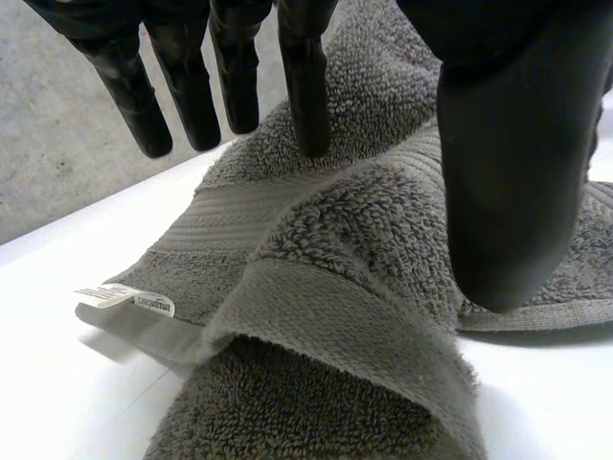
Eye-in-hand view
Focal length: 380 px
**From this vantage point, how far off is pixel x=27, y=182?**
Roughly 570 mm from the viewpoint.

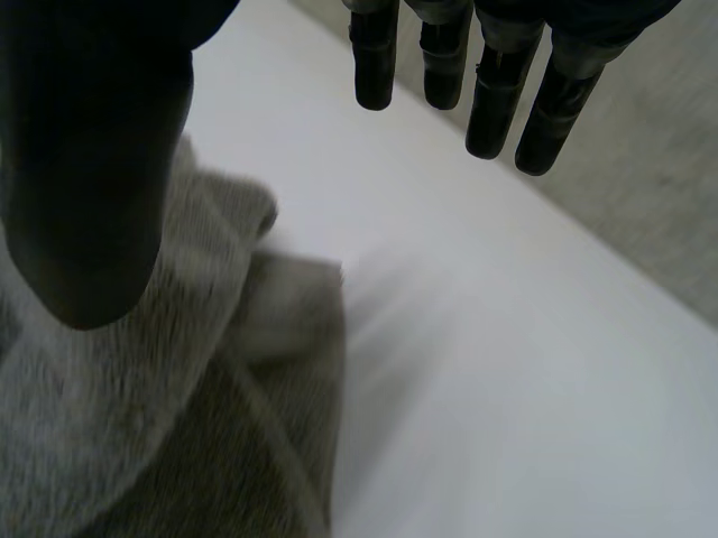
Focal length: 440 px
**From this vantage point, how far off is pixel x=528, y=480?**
Roughly 344 mm from the viewpoint.

